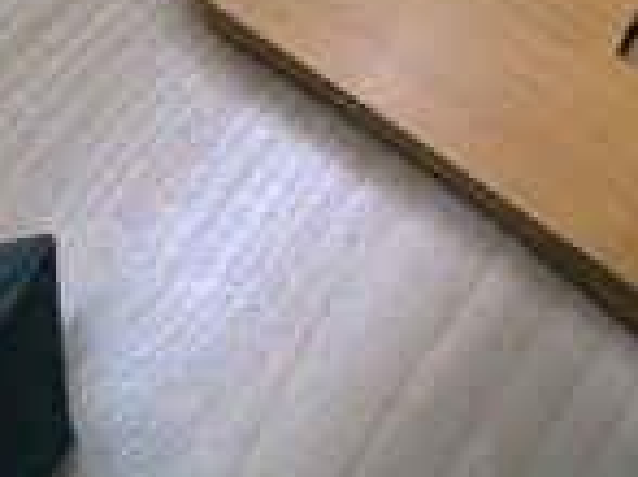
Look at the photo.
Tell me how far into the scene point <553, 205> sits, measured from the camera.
Estimated at 112 mm.
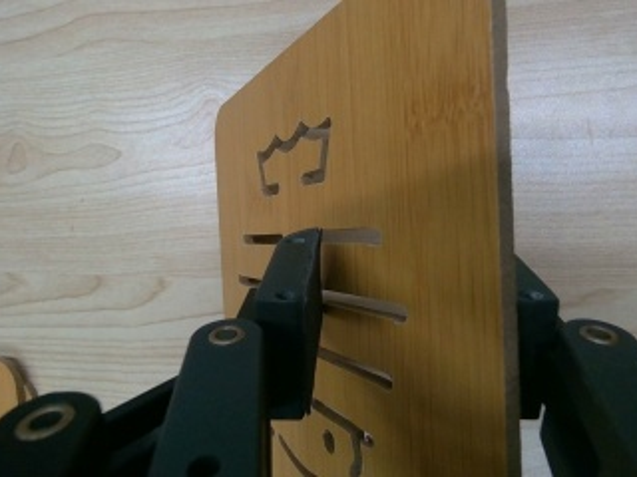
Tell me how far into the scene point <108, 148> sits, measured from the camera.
Estimated at 203 mm.
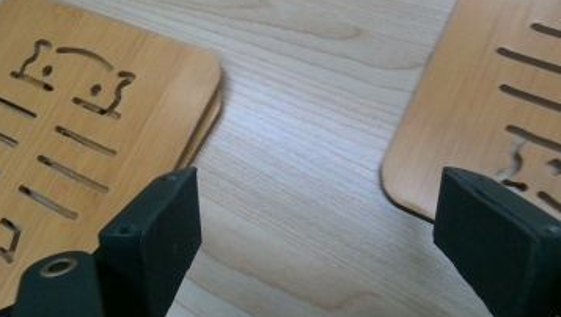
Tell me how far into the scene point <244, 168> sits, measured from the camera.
Estimated at 142 mm.
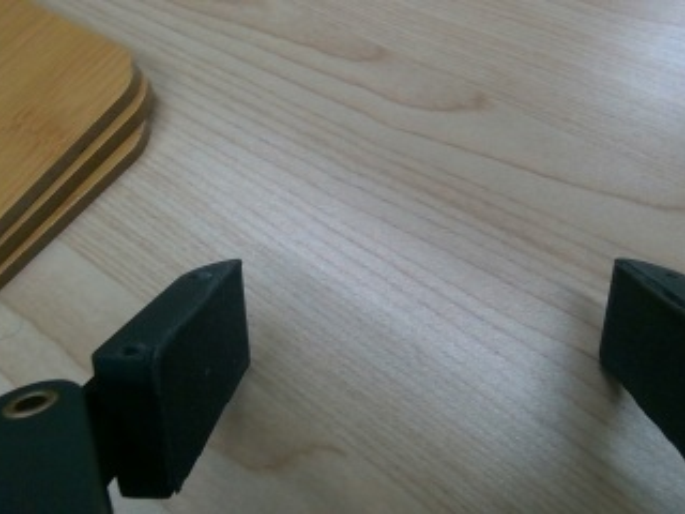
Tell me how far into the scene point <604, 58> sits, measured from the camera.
Estimated at 126 mm.
